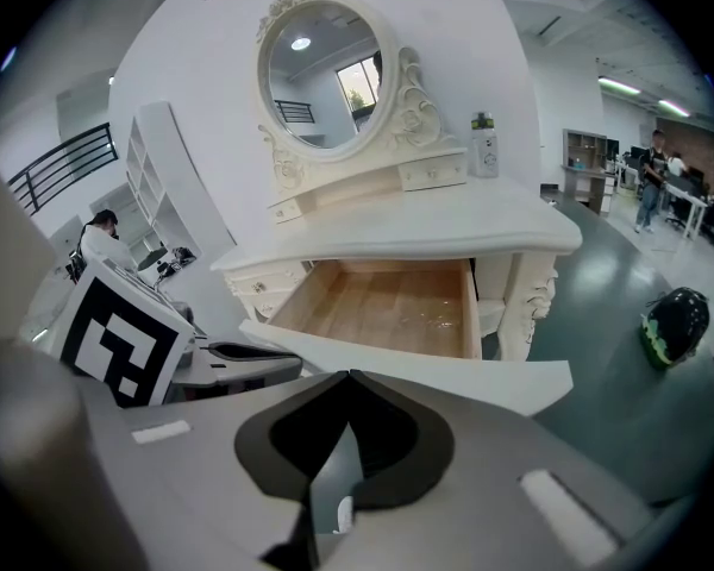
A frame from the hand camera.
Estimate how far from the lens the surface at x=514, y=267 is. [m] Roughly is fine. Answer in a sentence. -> Relative to the camera, the surface at x=514, y=267 sits at a depth of 0.23 m.
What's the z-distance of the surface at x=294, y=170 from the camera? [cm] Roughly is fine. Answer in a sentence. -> From the lens, the surface at x=294, y=170 is about 62 cm away.
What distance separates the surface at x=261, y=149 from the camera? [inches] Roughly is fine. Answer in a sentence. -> Looking through the camera, the surface at x=261, y=149 is about 25 in away.
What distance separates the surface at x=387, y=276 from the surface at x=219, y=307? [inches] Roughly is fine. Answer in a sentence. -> A straight line from the surface at x=387, y=276 to the surface at x=219, y=307 would be 48 in long.
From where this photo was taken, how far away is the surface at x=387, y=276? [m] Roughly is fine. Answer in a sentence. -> Along the camera's viewing axis, the surface at x=387, y=276 is 0.41 m out.
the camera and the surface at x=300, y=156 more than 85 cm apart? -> nope
